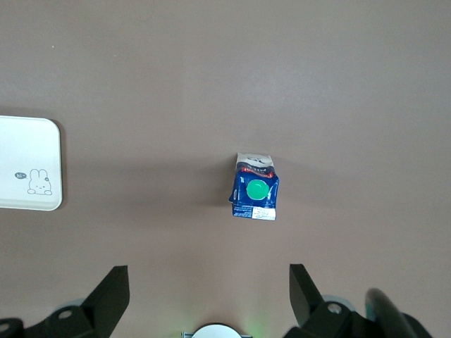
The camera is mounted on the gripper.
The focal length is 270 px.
[INFO] the green cap L-R distance from jaws: 62 mm to the right
[INFO] jaw tips to the green cap forward along the gripper's pointing direction: 277 mm
